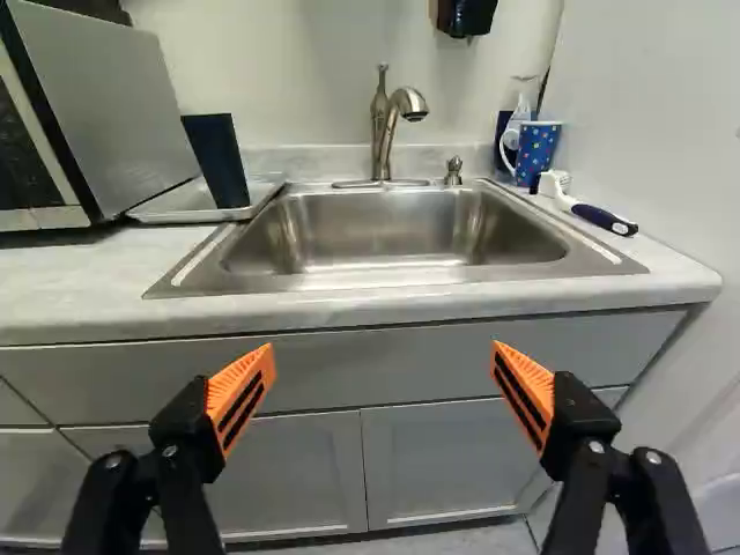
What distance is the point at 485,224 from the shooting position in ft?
2.261

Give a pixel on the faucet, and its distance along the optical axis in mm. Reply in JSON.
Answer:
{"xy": [380, 127], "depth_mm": 636}

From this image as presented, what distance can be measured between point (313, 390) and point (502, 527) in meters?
0.750

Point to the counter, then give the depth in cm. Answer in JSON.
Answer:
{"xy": [82, 273], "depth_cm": 36.3}

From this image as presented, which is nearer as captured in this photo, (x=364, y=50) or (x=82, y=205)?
(x=82, y=205)

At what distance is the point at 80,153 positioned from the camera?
38.9 centimetres

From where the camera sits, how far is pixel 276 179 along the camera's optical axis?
28.99 inches

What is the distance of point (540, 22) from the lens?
0.647 metres

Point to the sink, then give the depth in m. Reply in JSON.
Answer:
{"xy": [380, 236], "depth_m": 0.740}

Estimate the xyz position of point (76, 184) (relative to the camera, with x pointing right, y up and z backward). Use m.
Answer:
(-0.447, 0.154, -0.390)

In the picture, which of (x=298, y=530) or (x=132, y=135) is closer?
(x=132, y=135)

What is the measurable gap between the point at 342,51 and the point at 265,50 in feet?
0.601

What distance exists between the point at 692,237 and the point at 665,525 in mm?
487

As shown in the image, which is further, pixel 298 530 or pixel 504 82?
pixel 504 82

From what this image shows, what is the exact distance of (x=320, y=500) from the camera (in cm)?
53.0

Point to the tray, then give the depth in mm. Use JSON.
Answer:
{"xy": [172, 212], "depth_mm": 495}

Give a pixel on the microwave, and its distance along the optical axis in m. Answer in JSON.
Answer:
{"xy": [116, 116], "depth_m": 0.454}

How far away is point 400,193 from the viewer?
0.698 meters

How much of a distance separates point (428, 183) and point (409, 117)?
0.259m

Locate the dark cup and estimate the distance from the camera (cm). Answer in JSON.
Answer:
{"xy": [215, 160], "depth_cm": 52.2}

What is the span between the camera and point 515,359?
15.4cm

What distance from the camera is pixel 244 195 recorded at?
583mm

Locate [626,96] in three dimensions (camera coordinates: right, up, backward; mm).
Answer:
(428, 336, -462)
